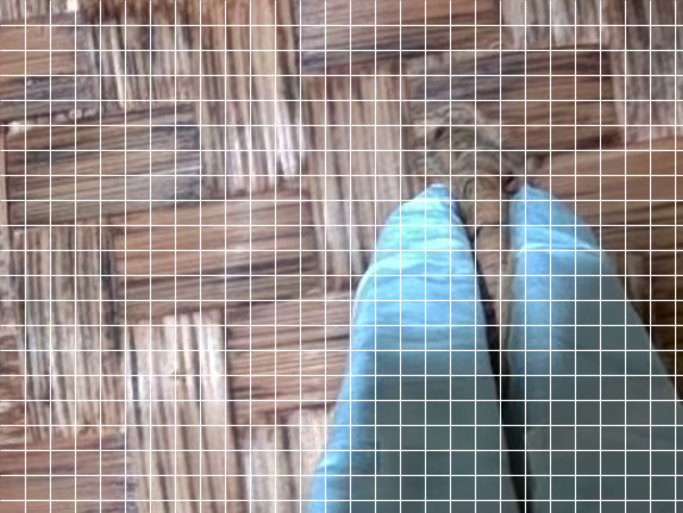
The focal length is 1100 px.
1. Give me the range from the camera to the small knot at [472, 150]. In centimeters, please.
14.6
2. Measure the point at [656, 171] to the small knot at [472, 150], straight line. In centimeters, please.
2.5
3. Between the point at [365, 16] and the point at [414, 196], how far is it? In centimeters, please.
2.8
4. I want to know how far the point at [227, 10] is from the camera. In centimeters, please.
15.3
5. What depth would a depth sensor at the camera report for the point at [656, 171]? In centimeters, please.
14.6
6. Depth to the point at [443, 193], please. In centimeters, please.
13.9
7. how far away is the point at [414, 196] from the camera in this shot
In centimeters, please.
14.0
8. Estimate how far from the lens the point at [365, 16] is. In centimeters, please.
15.1
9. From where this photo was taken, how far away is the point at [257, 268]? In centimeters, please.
14.9
